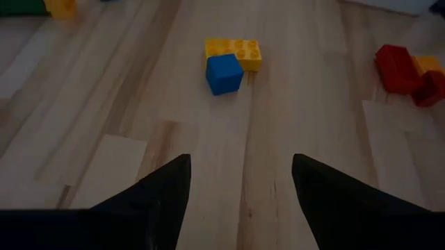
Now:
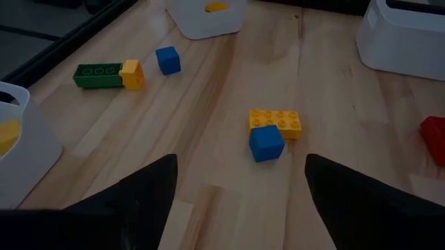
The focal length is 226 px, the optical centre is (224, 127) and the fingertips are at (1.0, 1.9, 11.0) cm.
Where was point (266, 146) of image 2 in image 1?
[224, 77]
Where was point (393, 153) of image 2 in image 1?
[349, 82]
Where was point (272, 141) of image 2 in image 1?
[230, 70]
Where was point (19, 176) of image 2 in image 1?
out of view
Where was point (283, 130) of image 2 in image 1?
[242, 60]
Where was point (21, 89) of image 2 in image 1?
out of view
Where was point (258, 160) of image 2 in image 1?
[216, 92]
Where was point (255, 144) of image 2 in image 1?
[212, 75]
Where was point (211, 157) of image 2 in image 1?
[164, 93]
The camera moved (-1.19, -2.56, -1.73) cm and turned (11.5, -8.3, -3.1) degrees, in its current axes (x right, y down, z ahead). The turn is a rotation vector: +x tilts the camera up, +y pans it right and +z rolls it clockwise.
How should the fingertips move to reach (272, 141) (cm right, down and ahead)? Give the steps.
In image 1: (230, 70)
Lens distortion: small
Corrected for the turn = (230, 70) rotated by (-11.5, 8.3, 3.1) degrees = (264, 117)
Parallax in y = 117 - 141 = -24 px
Pixels from centre = 117 - 127 = -10 px
Depth = (focal length * move down - pixels from centre * move ahead) / parallax = (226 * (-2.56) - (-10) * (-1.73)) / (-24) = (-578.56 - 17.3) / (-24) = -595.86 / (-24) = 24.8 cm
Right of the camera = (x - centre x) * depth / focal length = (272 - 224) * 24.8 / 226 = 5.3 cm
Down from the camera = (y - centre y) * depth / focal length = (141 - 127) * 24.8 / 226 = 1.5 cm
Offset = (right, down, depth) - fingertips = (5.3, 1.5, 24.8) - (1.0, 1.9, 11.0) = (4.3, -0.4, 13.8) cm
Is that point where the fingertips would close? no
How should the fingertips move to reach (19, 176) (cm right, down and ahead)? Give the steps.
In image 1: out of view, so can't triangulate
Depth ~ 21.2 cm
Right of the camera ~ -19.5 cm
Down from the camera ~ 4.7 cm
Offset = (right, down, depth) - fingertips = (-19.5, 4.7, 21.2) - (1.0, 1.9, 11.0) = (-20.5, 2.8, 10.2) cm
Is that point where the fingertips would close? no
